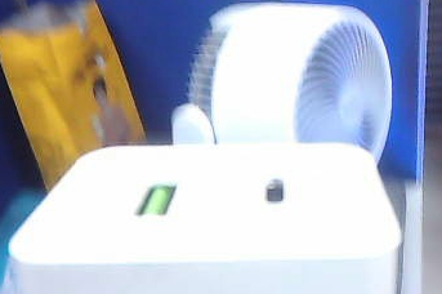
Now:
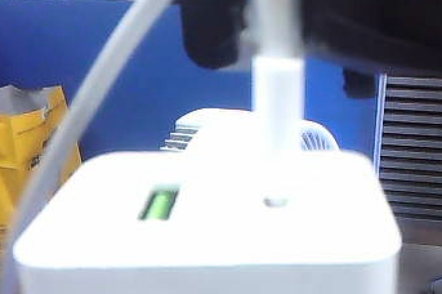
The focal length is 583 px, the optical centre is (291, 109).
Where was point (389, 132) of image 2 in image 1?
[435, 27]
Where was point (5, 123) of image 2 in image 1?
[45, 39]
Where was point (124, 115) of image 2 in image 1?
[160, 24]
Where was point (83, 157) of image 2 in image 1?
[125, 71]
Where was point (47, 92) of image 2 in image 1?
[80, 3]
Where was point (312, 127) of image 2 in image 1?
[355, 18]
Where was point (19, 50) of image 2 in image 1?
out of view
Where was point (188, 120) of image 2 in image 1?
[220, 18]
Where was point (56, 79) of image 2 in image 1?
out of view
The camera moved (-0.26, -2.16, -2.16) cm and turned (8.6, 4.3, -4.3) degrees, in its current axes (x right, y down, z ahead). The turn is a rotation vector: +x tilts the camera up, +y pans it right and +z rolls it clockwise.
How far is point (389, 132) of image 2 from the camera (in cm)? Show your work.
Match in image 1: (435, 27)
Lens distortion: small
With the camera's turn undone = (435, 27) rotated by (-8.6, -4.3, 4.3) degrees = (391, 125)
Shift in y = 125 - 132 = -7 px, too small to triangulate
Estimated depth: about 238.7 cm
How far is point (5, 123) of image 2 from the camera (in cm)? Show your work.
Match in image 1: (45, 39)
Lens distortion: small
With the camera's turn undone = (45, 39) rotated by (-8.6, -4.3, 4.3) degrees = (-3, 106)
Shift in y = 106 - 123 = -17 px
Pixels from centre = 106 - 109 = -3 px
Depth = (focal length * move down - pixels from centre * move ahead) / shift = (583 * (-2.16) - (-3) * (-2.16)) / (-17) = (-1259.28 - 6.48) / (-17) = -1265.76 / (-17) = 74.5 cm
